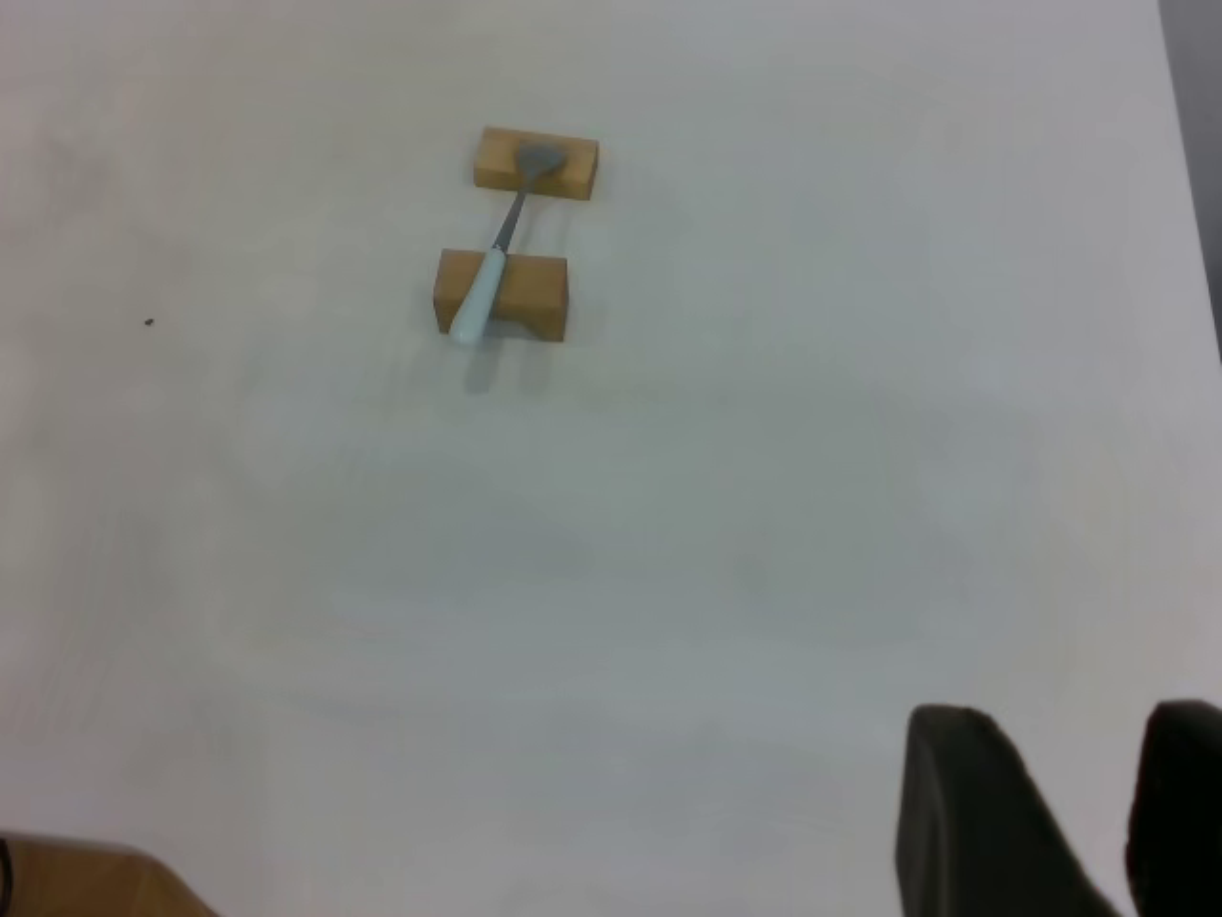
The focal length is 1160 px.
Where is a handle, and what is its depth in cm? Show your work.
Pixel: (468, 325)
Edge pixels: (460, 343), (504, 254)
Span in the image = √((504 − 460)² + (343 − 254)²) = 99 px
Physical span ≈ 4.6 cm
Depth = focal length × physical span ÷ span in the image = 1160 × 4.6 ÷ 99 = 53.9 cm
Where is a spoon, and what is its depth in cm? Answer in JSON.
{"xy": [537, 161], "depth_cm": 57.7}
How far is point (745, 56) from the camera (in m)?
0.64
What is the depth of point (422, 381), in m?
0.53
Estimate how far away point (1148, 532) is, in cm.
51.1
